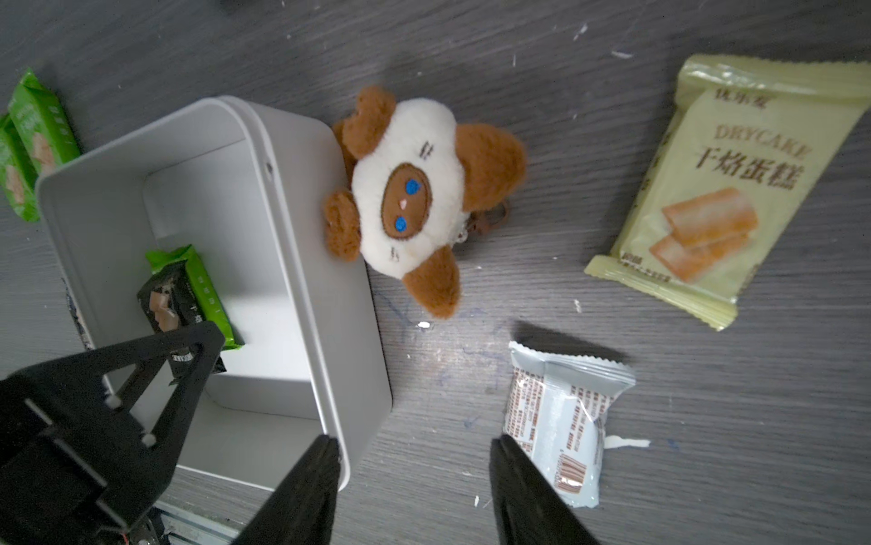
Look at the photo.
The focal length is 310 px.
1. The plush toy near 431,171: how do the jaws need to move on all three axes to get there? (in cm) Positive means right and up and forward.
(0.2, 6.8, 6.2)
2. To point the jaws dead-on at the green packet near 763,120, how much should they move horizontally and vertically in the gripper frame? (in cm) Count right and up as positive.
(11.1, 8.5)
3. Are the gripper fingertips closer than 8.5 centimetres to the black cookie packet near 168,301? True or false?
false
